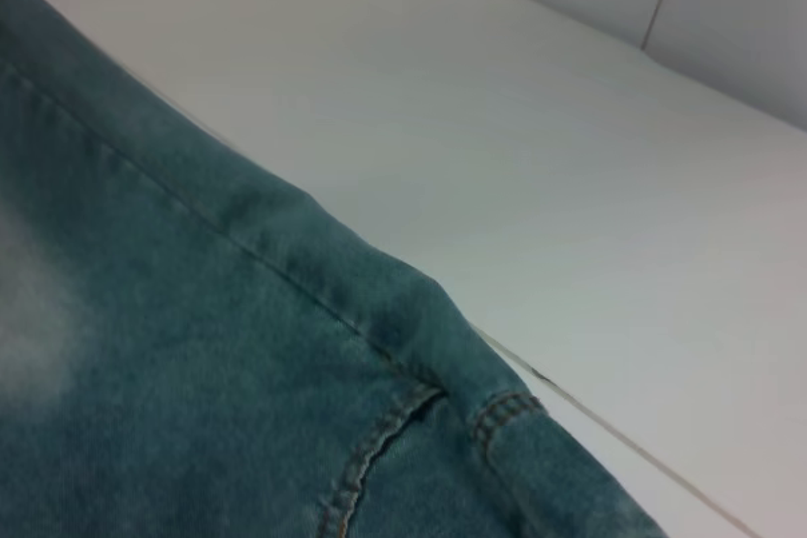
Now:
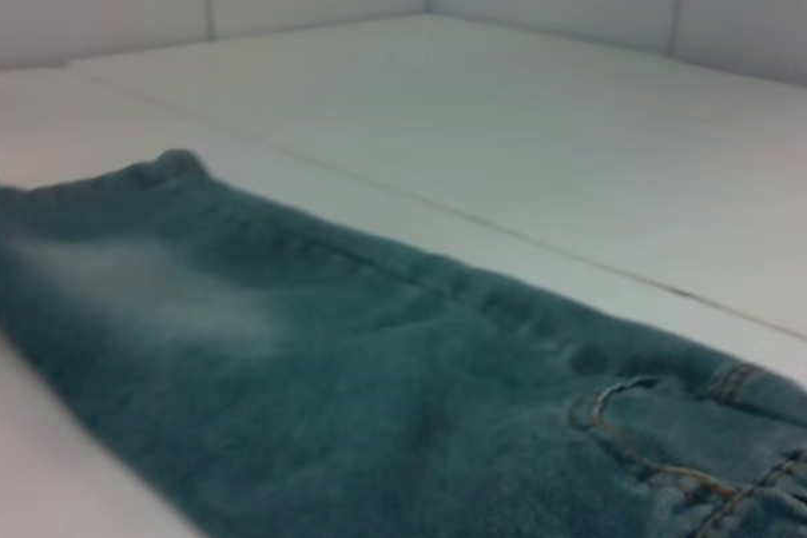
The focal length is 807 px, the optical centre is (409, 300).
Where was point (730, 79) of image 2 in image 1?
[692, 89]
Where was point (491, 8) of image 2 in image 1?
out of view
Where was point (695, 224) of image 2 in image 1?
[591, 285]
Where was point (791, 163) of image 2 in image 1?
[716, 214]
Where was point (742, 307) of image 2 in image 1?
[601, 405]
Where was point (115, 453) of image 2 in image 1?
out of view
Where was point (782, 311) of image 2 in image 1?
[640, 416]
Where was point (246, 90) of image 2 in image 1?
[174, 25]
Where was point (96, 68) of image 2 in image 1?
out of view
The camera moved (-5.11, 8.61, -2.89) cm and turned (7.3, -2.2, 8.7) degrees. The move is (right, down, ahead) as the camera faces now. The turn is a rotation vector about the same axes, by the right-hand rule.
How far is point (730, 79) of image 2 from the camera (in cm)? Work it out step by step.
Match in image 1: (692, 89)
Lens distortion: small
With the camera's turn undone = (692, 89) rotated by (-7.3, 2.2, -8.7) degrees = (692, 152)
Parallax in y = 152 - 79 = 73 px
Pixels from centre = 152 - 300 = -148 px
Depth = (focal length * move down - pixels from centre * move ahead) / parallax = (807 * 8.61 - (-148) * (-2.89)) / 73 = (6948.27 - 427.72) / 73 = 6520.55 / 73 = 89.3 cm
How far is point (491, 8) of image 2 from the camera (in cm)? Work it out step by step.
Match in image 1: out of view, so can't triangulate
Depth by eye: about 111.7 cm
